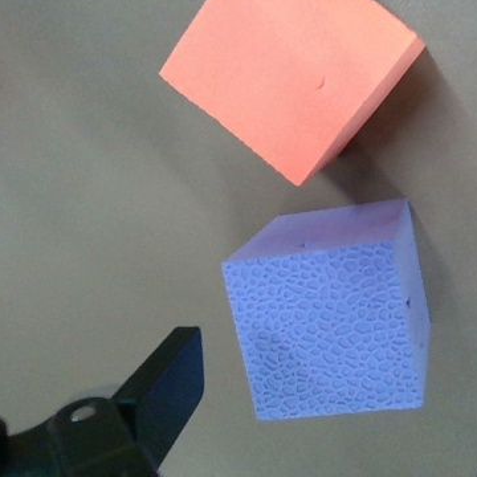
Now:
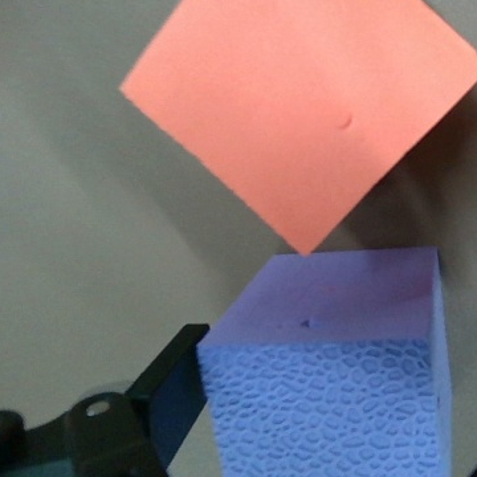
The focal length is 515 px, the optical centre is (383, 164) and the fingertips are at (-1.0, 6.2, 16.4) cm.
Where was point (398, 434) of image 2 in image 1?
[375, 320]
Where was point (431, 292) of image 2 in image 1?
[399, 220]
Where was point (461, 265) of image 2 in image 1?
[428, 212]
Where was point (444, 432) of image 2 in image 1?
[417, 332]
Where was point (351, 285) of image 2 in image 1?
[339, 223]
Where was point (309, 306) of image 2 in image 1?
[305, 236]
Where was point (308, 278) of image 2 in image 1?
[305, 224]
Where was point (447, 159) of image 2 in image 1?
[409, 127]
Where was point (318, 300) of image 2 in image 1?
[312, 233]
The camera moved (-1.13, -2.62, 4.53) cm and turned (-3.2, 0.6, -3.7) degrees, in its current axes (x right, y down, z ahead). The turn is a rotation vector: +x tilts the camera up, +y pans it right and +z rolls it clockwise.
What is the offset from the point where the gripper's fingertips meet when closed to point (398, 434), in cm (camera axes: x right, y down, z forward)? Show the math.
In image 1: (375, 320)
Lens distortion: small
With the camera's turn undone = (375, 320) rotated by (3.2, -0.6, 3.7) degrees = (361, 288)
Disparity in y = 288 - 434 = -146 px
Pixels from centre = 288 - 164 = 124 px
Depth = (focal length * move down - pixels from centre * move ahead) / disparity = (515 * (-2.62) - 124 * 4.53) / (-146) = (-1349.3 - 561.72) / (-146) = -1911.02 / (-146) = 13.1 cm
Right of the camera = (x - centre x) * depth / focal length = (398 - 383) * 13.1 / 515 = 0.4 cm
Down from the camera = (y - centre y) * depth / focal length = (434 - 164) * 13.1 / 515 = 6.9 cm
From the fingertips = (right, down, depth) - fingertips = (0.4, 6.9, 13.1) - (-1.0, 6.2, 16.4) = (1.4, 0.7, -3.3) cm
Between the fingers? maybe
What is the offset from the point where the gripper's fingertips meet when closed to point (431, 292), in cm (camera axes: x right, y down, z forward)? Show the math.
In image 1: (399, 220)
Lens distortion: small
With the camera's turn undone = (399, 220) rotated by (3.2, -0.6, 3.7) degrees = (391, 192)
Disparity in y = 192 - 292 = -100 px
Pixels from centre = 192 - 164 = 28 px
Depth = (focal length * move down - pixels from centre * move ahead) / disparity = (515 * (-2.62) - 28 * 4.53) / (-100) = (-1349.3 - 126.84) / (-100) = -1476.14 / (-100) = 14.8 cm
Right of the camera = (x - centre x) * depth / focal length = (431 - 383) * 14.8 / 515 = 1.4 cm
Down from the camera = (y - centre y) * depth / focal length = (292 - 164) * 14.8 / 515 = 3.7 cm
From the fingertips = (right, down, depth) - fingertips = (1.4, 3.7, 14.8) - (-1.0, 6.2, 16.4) = (2.4, -2.5, -1.6) cm
Between the fingers? no
